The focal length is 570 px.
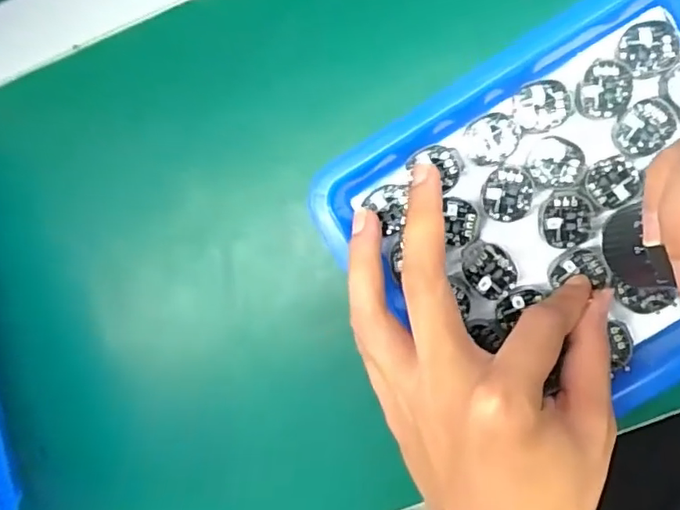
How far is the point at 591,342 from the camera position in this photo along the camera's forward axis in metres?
0.244

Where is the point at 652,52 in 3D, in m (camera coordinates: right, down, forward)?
(0.150, -0.097, 0.254)

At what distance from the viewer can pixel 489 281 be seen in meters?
0.272

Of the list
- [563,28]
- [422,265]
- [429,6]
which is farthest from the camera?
[429,6]

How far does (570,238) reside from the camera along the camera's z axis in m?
0.268

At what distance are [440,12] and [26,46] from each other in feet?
0.822

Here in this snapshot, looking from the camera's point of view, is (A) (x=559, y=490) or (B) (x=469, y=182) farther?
(B) (x=469, y=182)

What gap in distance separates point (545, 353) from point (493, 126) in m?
0.114

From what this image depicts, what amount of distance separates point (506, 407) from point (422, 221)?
80 millimetres

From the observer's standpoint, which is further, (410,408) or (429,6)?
(429,6)

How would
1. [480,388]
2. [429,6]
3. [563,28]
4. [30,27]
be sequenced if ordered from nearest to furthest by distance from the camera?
[480,388] < [563,28] < [429,6] < [30,27]

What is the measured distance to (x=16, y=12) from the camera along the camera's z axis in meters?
0.357

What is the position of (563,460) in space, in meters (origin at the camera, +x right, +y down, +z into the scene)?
(0.085, 0.078, 0.210)

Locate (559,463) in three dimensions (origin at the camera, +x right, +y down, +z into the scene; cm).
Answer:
(8.3, 7.9, 20.9)

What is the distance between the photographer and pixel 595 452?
22.2 cm

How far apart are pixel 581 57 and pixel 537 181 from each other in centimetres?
6.4

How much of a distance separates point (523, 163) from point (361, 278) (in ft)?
0.325

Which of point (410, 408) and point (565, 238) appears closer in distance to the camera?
point (410, 408)

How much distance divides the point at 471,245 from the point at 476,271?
1.3 cm

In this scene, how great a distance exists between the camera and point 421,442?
24.1cm

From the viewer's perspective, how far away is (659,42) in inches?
9.98

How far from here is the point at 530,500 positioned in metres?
0.211

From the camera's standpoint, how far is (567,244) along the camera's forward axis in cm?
26.9
